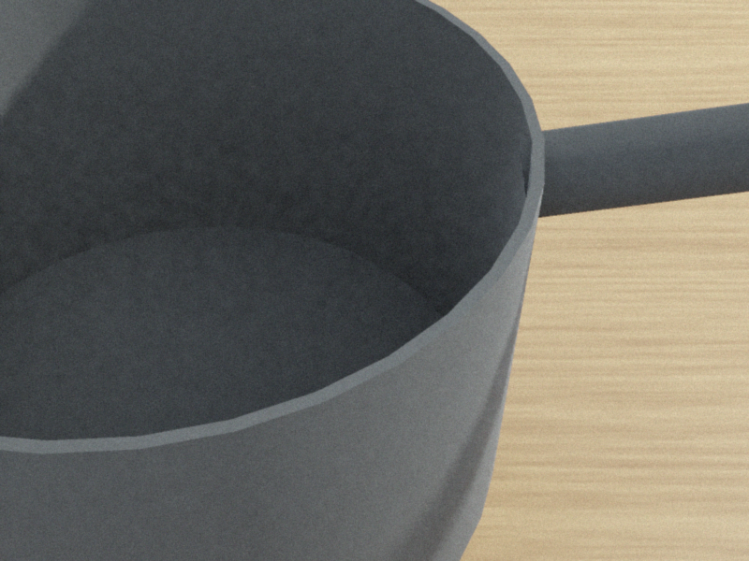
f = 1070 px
Which object, the spot at (240, 366) or the spot at (462, 475), has more distance to the camera?
spot at (240, 366)

Can you tell me whether the spot at (15, 357) or the spot at (665, 178) is closer to the camera?
spot at (665, 178)

which of the spot at (323, 137) and the spot at (700, 33) does the camera see from farther away
spot at (700, 33)

how far away is the spot at (243, 8) from the camera in this shot
Measure in centimeters. Roughly is fine.
35

